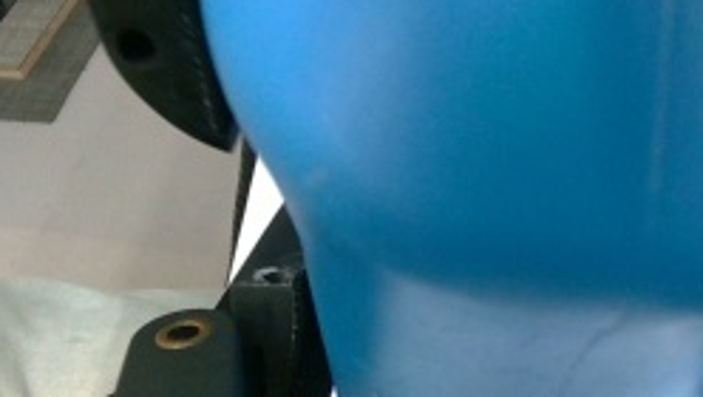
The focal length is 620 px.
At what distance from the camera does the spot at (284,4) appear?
0.042 m, roughly.

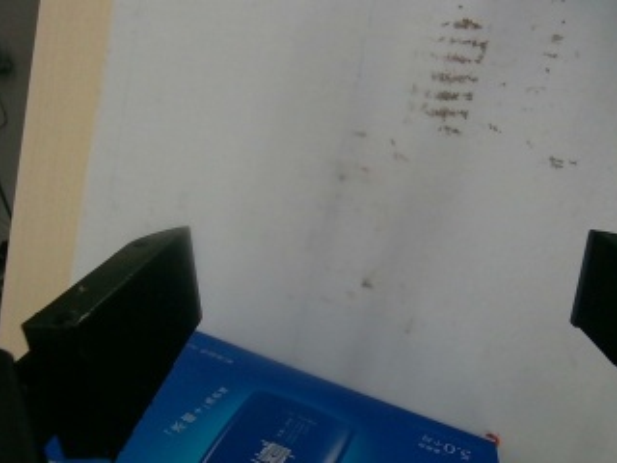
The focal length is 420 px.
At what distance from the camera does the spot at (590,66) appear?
0.236 m, roughly.

